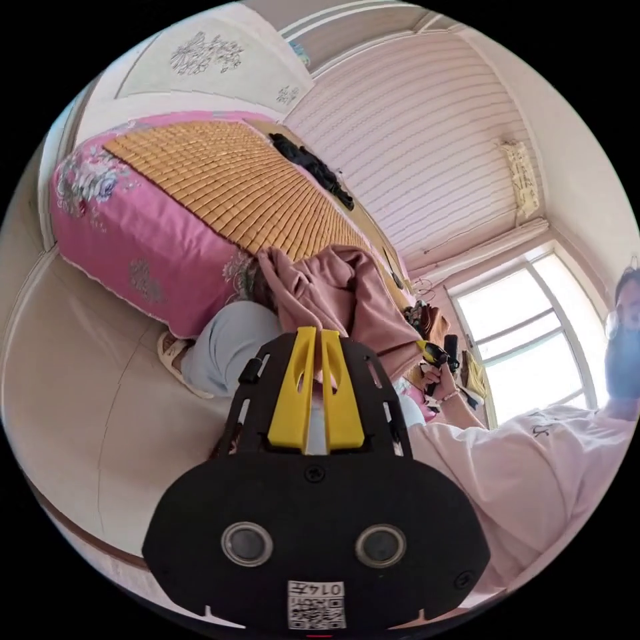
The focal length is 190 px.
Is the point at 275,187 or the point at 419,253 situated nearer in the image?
the point at 275,187

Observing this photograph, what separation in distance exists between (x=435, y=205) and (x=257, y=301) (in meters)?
2.50

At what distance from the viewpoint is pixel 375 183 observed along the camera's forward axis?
1.71 metres

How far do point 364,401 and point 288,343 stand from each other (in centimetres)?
5.3

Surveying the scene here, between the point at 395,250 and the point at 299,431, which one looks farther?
the point at 395,250

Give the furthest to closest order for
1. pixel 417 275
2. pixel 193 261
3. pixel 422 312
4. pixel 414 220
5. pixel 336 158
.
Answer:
pixel 417 275
pixel 414 220
pixel 336 158
pixel 422 312
pixel 193 261

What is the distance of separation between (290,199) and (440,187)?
209.0 cm

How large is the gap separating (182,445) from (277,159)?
1365 mm

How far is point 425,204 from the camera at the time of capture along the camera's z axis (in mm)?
1786

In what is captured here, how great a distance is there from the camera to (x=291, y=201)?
642 mm

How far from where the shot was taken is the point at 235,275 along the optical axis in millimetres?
358

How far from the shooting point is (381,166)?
1.54 meters

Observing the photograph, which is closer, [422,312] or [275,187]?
[275,187]

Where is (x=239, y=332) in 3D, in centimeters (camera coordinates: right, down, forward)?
(-12.8, 0.8, 27.8)

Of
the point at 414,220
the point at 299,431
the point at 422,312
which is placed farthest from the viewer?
the point at 414,220

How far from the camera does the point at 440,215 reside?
185.2cm

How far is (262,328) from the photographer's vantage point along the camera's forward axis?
0.28 meters

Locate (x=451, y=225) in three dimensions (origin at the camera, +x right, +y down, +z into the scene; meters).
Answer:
(1.706, -1.335, 1.906)

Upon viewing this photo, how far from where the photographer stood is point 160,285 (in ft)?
1.06

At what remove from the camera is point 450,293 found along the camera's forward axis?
2.27 meters

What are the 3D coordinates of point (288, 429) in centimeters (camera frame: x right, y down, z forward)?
(-1.2, 3.8, 6.4)

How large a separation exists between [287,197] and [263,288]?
0.50 meters

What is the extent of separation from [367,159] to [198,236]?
2.13 m
